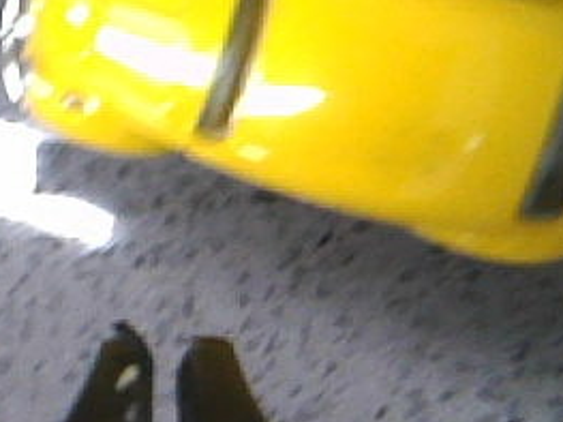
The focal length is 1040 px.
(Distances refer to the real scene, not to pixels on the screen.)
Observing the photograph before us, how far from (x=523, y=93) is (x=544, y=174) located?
13 millimetres

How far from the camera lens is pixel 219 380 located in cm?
10.3

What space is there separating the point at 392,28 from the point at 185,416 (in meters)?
0.076

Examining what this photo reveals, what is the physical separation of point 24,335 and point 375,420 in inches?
2.71

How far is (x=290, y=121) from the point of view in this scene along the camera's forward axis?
0.156m

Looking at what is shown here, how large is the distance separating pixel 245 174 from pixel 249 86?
1.5 cm

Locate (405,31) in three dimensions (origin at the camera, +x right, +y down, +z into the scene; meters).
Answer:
(0.018, -0.026, 0.154)

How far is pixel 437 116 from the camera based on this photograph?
6.12 inches

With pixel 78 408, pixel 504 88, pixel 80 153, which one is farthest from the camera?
pixel 80 153

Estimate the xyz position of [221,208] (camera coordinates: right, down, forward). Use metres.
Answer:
(-0.011, 0.000, 0.197)

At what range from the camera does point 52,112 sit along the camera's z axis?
174 millimetres

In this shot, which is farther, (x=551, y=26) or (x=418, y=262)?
(x=418, y=262)

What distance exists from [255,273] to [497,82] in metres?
0.064

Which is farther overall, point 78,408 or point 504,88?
point 504,88

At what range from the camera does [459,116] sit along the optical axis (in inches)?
6.13

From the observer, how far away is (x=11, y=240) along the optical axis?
0.199 m

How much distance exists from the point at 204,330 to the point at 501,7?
0.275 ft

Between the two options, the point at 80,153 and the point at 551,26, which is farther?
the point at 80,153

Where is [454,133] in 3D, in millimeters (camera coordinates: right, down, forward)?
(25, -11, 156)

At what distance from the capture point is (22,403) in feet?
0.675

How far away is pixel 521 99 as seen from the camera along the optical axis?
0.158m

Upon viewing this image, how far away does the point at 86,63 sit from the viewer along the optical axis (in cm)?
16.6

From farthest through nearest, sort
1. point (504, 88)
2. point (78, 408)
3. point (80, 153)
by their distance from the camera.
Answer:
point (80, 153)
point (504, 88)
point (78, 408)
